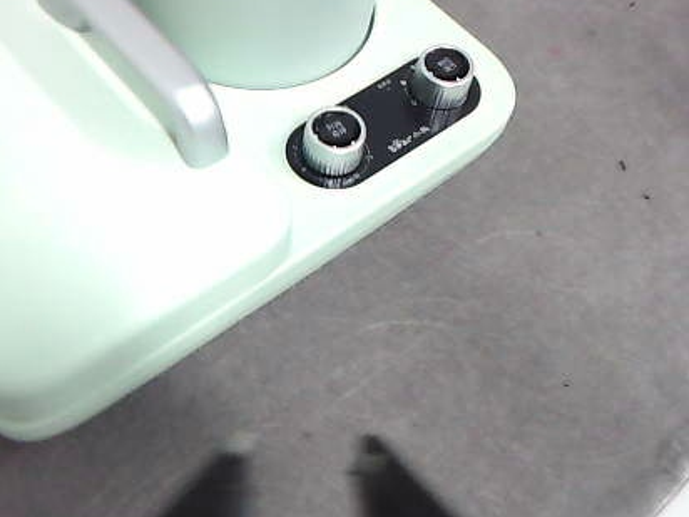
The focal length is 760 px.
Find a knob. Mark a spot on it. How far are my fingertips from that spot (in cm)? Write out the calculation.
Where the fingertips would meet: at (311, 462), depth: about 12.3 cm
Knob: at (444, 74), depth: about 43.0 cm
Ahead = object depth - fingertip depth = 43.0 - 12.3 = 30.7 cm
Right of the fingertips: about 7.7 cm
Down from the fingertips: about -14.6 cm
Distance = sqrt(ahead^2 + right^2 + down^2) = sqrt(30.7^2 + 7.7^2 + (-14.6)^2) = 34.9 cm
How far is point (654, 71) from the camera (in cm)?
55.7
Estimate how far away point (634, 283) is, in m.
0.464
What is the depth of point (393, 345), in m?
0.427
